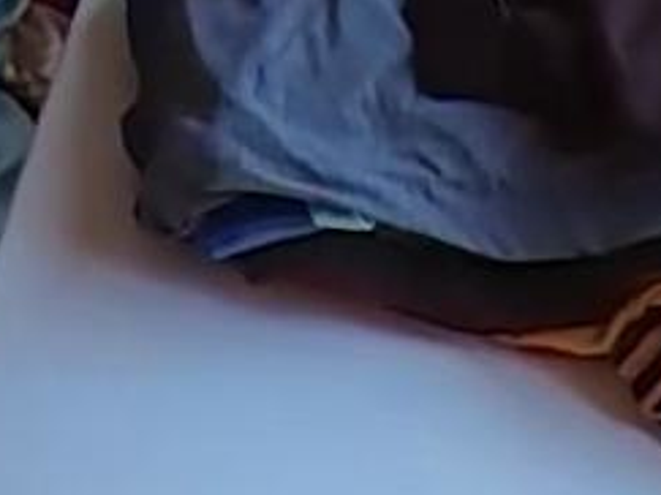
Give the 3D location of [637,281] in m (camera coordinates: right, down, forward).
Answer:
(0.143, 0.015, 0.729)

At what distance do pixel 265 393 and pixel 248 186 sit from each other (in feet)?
0.33

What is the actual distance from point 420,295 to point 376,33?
13.2cm

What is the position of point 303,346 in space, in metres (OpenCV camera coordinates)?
(-0.014, 0.049, 0.761)

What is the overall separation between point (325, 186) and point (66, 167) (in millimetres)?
394

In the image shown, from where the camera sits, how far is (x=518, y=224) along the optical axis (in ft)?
2.46

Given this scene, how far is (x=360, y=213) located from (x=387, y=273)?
0.04 meters

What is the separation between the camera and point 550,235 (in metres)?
0.74

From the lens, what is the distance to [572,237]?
737 millimetres

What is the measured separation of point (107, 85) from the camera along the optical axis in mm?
1039

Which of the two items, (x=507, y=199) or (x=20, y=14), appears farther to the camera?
(x=20, y=14)

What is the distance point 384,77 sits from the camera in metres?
0.74

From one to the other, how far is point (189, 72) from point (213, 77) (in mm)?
31

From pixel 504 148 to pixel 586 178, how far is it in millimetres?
42

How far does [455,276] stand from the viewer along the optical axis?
0.75 metres

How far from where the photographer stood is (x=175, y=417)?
736 millimetres

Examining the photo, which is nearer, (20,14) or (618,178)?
(618,178)

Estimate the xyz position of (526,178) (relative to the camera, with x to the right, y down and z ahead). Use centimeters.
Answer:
(9.5, -3.4, 75.1)

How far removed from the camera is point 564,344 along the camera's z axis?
2.458 feet

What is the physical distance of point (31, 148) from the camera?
1067 mm
